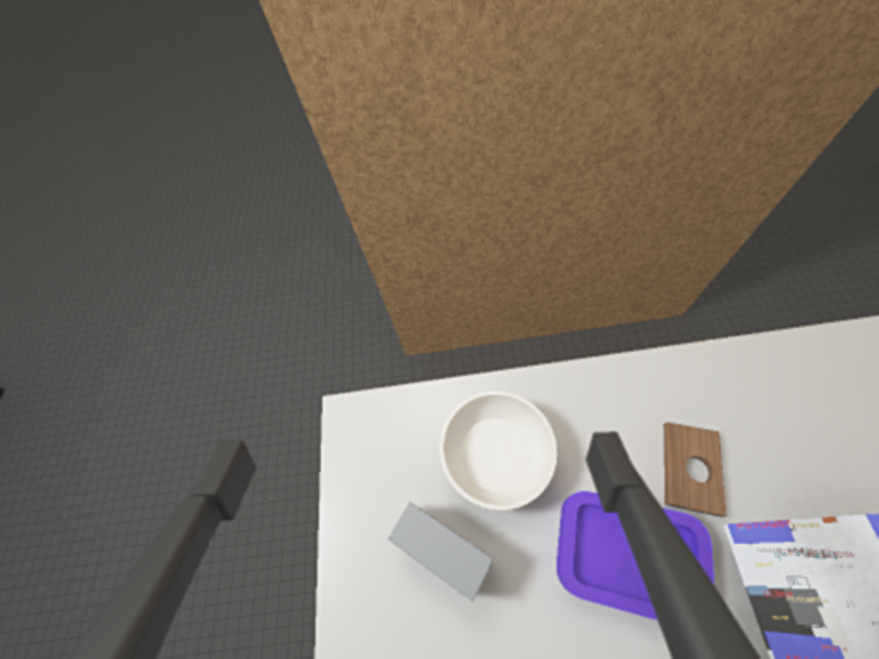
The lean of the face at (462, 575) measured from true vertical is 90 deg.
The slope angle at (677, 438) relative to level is 2 deg.
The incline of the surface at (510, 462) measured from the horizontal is 0 deg.
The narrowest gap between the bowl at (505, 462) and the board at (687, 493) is 3.5 inches.
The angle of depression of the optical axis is 61 deg.
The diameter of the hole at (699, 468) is 0.8 inches.
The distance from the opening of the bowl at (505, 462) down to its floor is 1.1 inches.
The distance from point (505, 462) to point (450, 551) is 3.3 inches.
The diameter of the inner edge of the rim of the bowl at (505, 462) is 3.3 inches.
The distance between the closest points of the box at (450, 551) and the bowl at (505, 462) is 0.9 inches.
